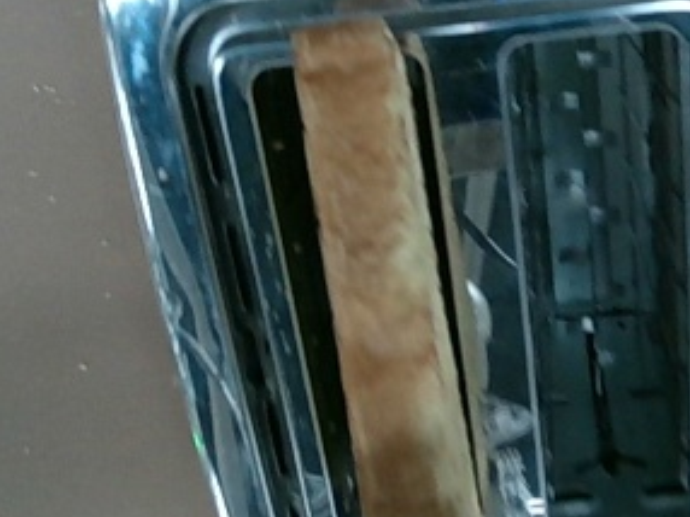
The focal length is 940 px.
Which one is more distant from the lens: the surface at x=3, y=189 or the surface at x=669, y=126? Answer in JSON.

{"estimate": "surface at x=3, y=189"}

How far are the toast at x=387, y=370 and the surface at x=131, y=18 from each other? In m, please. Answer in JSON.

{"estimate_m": 0.088}

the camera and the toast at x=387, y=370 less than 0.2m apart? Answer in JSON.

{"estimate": true}

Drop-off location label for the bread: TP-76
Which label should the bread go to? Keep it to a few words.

Location TP-76

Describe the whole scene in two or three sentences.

A shiny metal toaster is seen from above, with a slice of bread standing in its left slot. The right slot looks empty, with the dark interior visible. A plain brownish-grey surface with a few small light specks is on the left.

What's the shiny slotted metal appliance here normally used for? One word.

Toasting

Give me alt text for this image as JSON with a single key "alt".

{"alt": "Top view of a shiny metal toaster with a slice of bread in the left slot and the right slot empty"}

